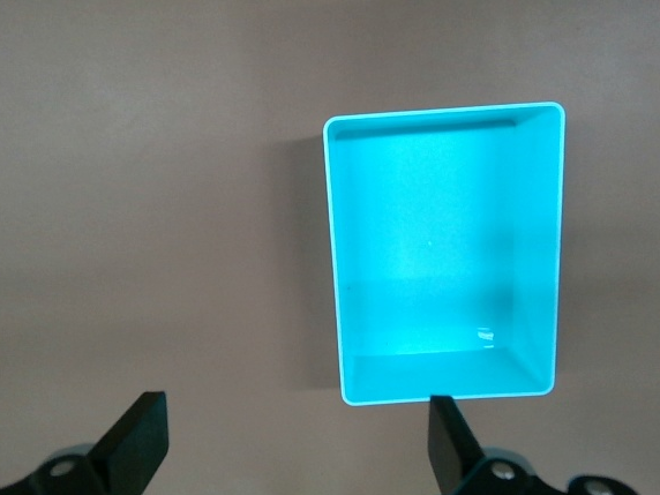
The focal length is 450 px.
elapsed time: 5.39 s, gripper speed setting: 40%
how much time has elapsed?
5.39 s
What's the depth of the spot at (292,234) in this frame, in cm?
The depth at the spot at (292,234) is 53.1 centimeters.
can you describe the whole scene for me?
a bright blue rectangular bin sits on a plain grey-brown surface, seen from above. it looks empty, and there's a soft shadow along its left side. two black gripper fingers poke in from the bottom edge.
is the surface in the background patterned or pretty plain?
it's pretty plain, with just some soft shading and no bold pattern.
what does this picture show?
it shows an open, bright blue bin on a brownish-grey surface with two dark gripper fingers at the bottom.
